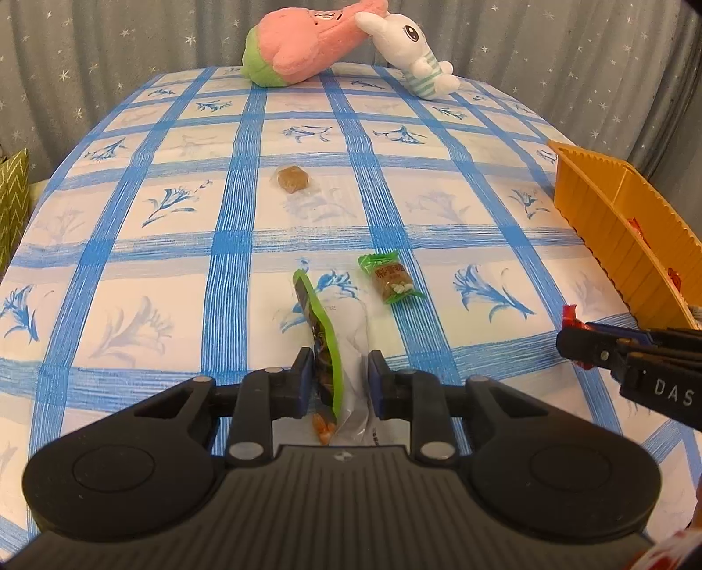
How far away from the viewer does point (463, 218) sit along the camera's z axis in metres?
0.265

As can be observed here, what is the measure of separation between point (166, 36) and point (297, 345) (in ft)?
2.350

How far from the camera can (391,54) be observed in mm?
392

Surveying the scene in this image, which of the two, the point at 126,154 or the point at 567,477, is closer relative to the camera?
the point at 567,477

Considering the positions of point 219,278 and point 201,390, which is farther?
point 219,278

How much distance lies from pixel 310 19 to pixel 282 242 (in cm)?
38.0

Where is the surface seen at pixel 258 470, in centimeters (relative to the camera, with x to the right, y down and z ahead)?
(-1.6, 3.7, 5.4)

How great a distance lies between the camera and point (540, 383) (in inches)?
6.72

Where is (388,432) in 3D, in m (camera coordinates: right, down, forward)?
(0.021, 0.073, 0.141)

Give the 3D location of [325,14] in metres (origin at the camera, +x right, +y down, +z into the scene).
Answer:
(-0.027, -0.407, 0.387)

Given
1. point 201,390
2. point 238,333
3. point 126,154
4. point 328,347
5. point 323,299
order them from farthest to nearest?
point 126,154
point 323,299
point 238,333
point 328,347
point 201,390

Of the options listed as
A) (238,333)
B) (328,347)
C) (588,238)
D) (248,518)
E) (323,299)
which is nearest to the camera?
(248,518)

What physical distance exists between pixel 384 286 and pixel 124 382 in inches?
6.39

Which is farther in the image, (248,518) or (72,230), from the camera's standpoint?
(72,230)

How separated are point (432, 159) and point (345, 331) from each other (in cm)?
24.7

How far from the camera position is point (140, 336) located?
16.5 cm

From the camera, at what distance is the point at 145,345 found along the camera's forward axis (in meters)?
0.162

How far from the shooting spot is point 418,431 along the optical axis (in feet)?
0.223

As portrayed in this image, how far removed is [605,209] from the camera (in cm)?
22.2

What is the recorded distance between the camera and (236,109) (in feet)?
1.210

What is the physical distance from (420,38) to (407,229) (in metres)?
0.350

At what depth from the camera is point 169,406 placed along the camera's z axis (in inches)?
3.03

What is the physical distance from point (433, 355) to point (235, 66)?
642mm
